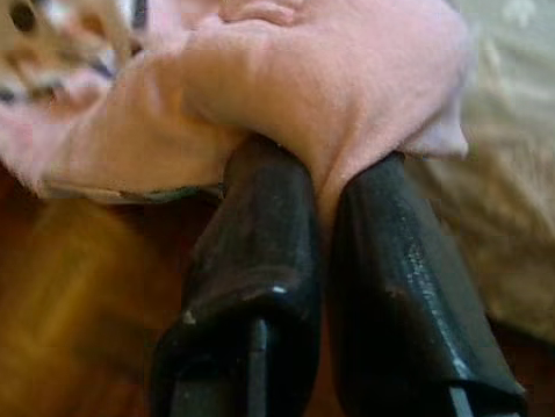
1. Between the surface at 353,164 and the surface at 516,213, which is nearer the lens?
The surface at 353,164.
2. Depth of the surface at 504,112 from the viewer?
0.379 m.
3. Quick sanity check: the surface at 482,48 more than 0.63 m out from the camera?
No.
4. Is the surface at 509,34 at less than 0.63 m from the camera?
Yes.
